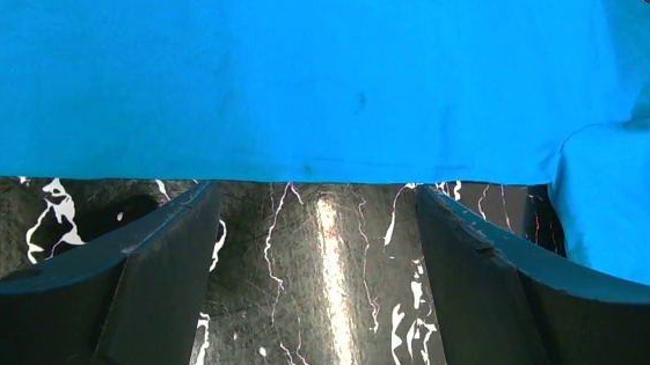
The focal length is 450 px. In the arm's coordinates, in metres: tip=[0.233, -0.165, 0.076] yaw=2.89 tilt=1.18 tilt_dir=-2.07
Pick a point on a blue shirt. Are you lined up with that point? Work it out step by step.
Blue shirt: at (299, 11)
Going straight down, the gripper lands at: (242, 215)
Gap right in the image ~ 0.023 m
Gap up in the image ~ 0.108 m
Image right, in the arm's axes = (cos(yaw), sin(yaw)) = (cos(2.89), sin(2.89)) = (-0.969, 0.249)
Image up, in the arm's axes = (-sin(yaw), cos(yaw)) = (-0.249, -0.969)
Move = gap right * image right + gap up * image up = 0.023 * (-0.969, 0.249) + 0.108 * (-0.249, -0.969) = (-0.049, -0.099) m
Target = tip + move = (0.233, -0.165) + (-0.049, -0.099) = (0.184, -0.264) m
Length of the move = sqrt((-0.049)**2 + (-0.099)**2) = 0.110 m
Lined up (within 0.02 m)? 0.110 >= 0.02, so no
